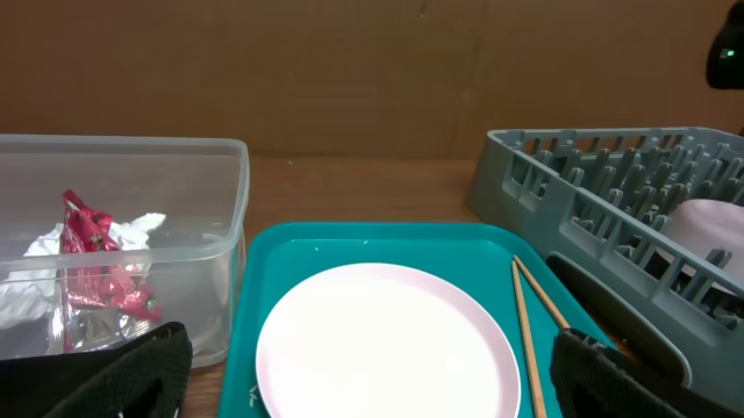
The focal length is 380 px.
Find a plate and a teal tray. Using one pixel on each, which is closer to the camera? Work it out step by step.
Plate: pixel (384, 346), depth ≈ 29.2 cm
Teal tray: pixel (463, 251), depth ≈ 42.2 cm
Comparison: 29.2 < 42.2
Closer: plate
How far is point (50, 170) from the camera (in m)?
0.332
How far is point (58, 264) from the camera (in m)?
0.194
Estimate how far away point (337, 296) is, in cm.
32.5
